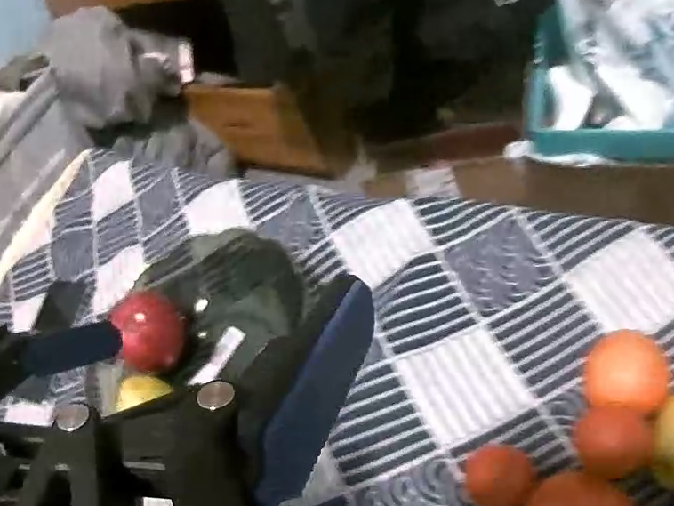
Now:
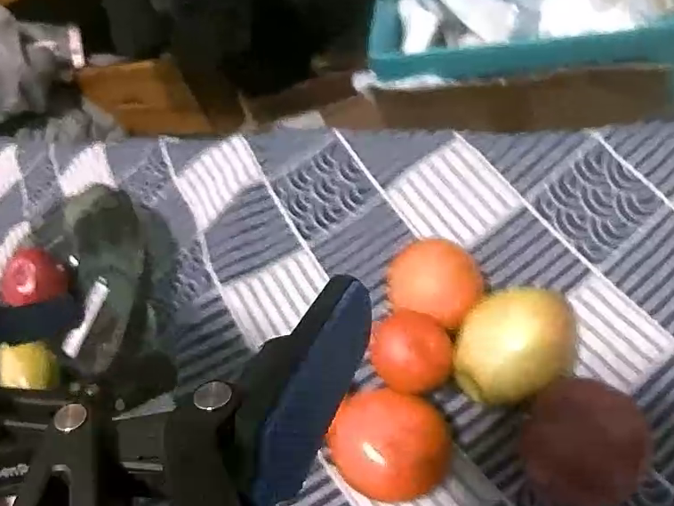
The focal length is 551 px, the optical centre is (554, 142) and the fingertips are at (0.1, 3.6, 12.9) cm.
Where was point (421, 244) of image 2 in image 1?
[615, 336]
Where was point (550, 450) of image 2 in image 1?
out of view
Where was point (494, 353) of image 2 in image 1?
out of view
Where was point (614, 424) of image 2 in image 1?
out of view
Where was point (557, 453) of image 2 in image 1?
out of view
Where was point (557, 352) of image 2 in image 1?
out of view
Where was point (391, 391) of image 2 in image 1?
[586, 475]
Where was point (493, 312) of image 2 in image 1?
out of view
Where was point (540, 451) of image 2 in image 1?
out of view
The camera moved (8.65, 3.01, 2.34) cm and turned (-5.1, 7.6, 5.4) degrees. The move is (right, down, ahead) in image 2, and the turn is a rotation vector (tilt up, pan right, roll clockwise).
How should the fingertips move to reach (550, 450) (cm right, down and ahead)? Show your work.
Match in image 1: out of view, so can't triangulate
Estimated depth ≈ 23.3 cm
Right of the camera ≈ -0.2 cm
Down from the camera ≈ 14.7 cm
Offset = (right, down, depth) - fingertips = (-0.2, 14.7, 23.3) - (0.1, 3.6, 12.9) = (-0.3, 11.1, 10.4) cm
Between the fingers? no
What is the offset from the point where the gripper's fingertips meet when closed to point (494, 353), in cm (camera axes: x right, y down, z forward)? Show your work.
Match in image 1: out of view, so can't triangulate
Estimated depth ≈ 26.4 cm
Right of the camera ≈ -3.0 cm
Down from the camera ≈ 10.7 cm
Offset = (right, down, depth) - fingertips = (-3.0, 10.7, 26.4) - (0.1, 3.6, 12.9) = (-3.1, 7.1, 13.5) cm
Between the fingers? no
